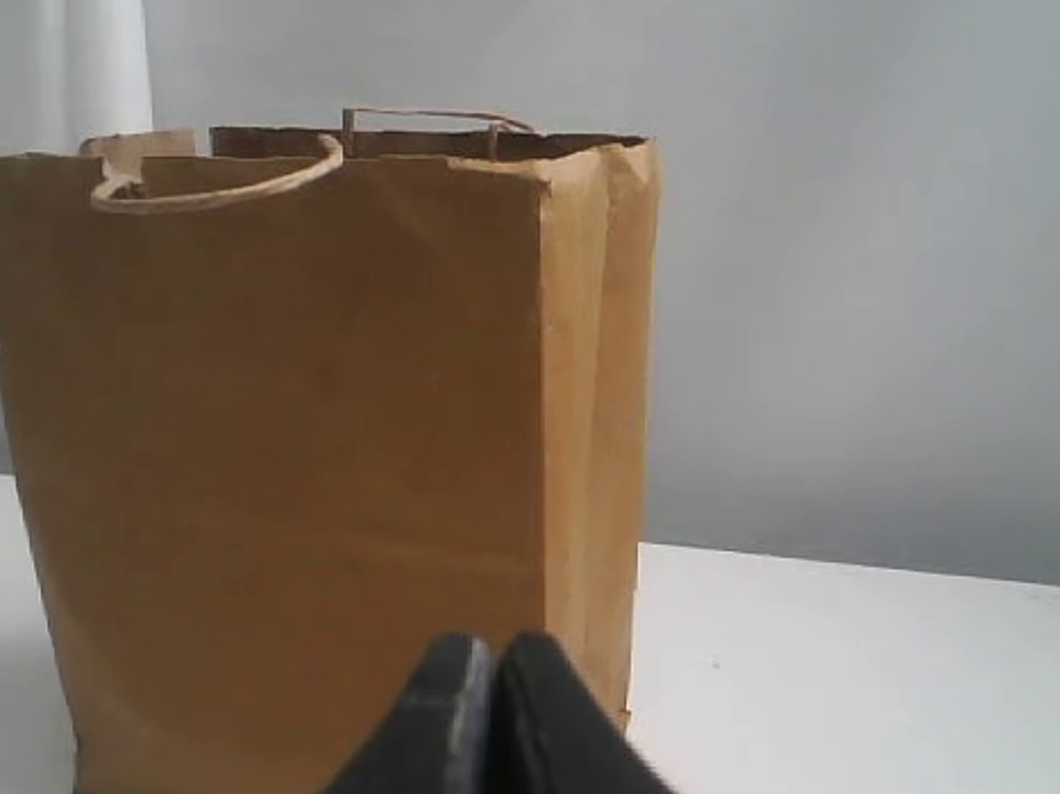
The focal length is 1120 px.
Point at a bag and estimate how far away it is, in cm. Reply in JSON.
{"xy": [325, 379], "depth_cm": 36.8}
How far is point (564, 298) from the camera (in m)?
0.357
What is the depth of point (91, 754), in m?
0.458
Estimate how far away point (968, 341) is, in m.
0.722
